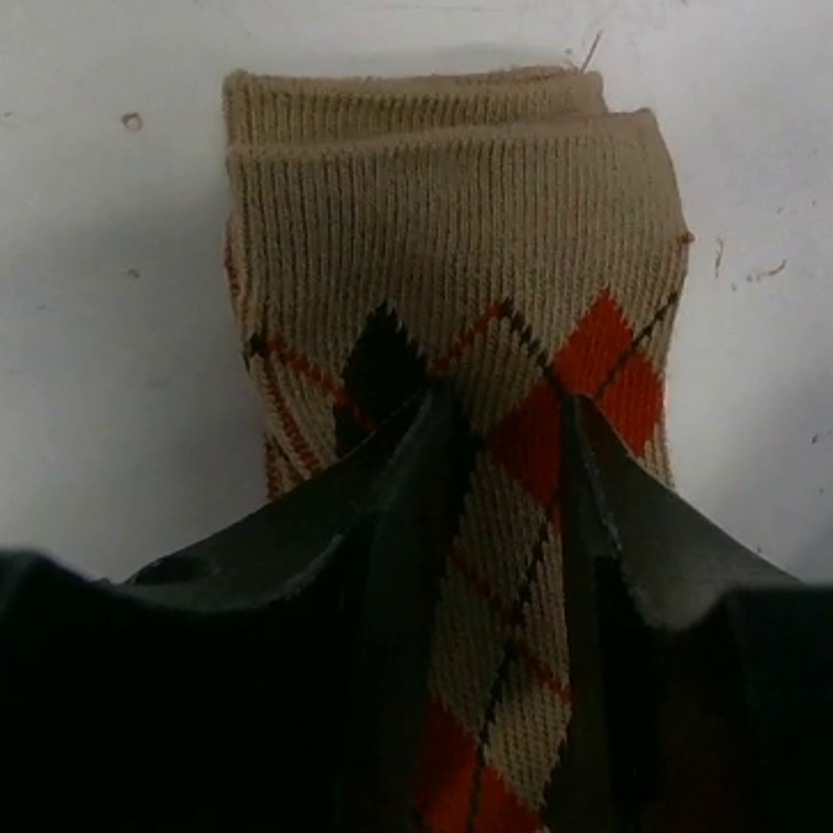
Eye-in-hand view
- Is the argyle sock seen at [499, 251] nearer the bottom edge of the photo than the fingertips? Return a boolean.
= false
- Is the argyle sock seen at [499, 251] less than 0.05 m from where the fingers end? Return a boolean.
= true
